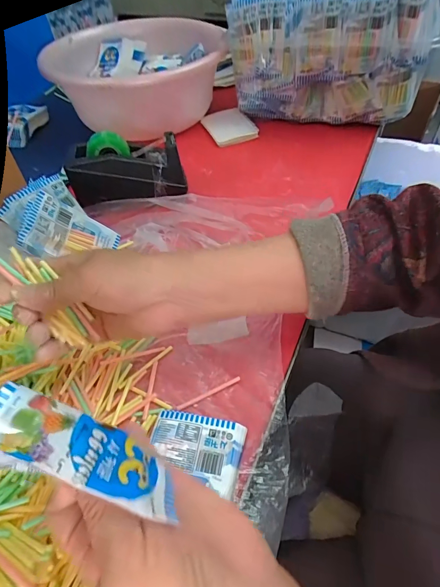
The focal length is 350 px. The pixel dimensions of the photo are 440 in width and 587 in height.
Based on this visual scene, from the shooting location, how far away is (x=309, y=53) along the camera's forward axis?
561mm

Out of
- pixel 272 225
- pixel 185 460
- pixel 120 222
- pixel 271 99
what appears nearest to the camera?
pixel 185 460

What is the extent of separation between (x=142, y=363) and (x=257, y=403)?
0.120 metres

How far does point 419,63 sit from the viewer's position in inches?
22.41

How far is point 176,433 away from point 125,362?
92 mm

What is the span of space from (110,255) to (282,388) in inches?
7.30

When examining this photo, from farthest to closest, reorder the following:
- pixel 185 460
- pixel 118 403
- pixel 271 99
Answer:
pixel 271 99 → pixel 118 403 → pixel 185 460

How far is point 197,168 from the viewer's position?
0.564 m

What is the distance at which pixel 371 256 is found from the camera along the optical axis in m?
0.273

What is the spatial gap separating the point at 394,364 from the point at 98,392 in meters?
0.323

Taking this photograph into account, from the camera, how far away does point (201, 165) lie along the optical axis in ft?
1.862

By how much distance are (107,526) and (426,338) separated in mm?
327

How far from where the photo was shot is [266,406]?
30.0 centimetres

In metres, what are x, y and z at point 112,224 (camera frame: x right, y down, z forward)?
(-0.144, -0.092, 0.469)

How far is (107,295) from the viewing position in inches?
9.69

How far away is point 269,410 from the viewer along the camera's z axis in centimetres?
29.7

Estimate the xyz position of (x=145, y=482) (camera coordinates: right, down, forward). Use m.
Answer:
(-0.038, 0.096, 0.178)

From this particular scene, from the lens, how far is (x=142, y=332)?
26.7 centimetres

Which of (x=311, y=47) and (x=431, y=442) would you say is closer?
(x=431, y=442)

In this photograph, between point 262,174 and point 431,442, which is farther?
point 262,174

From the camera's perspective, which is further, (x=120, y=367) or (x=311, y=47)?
(x=311, y=47)

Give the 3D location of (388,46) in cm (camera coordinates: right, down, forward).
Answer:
(26.4, -38.6, 54.9)

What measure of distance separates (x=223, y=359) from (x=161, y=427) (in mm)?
88
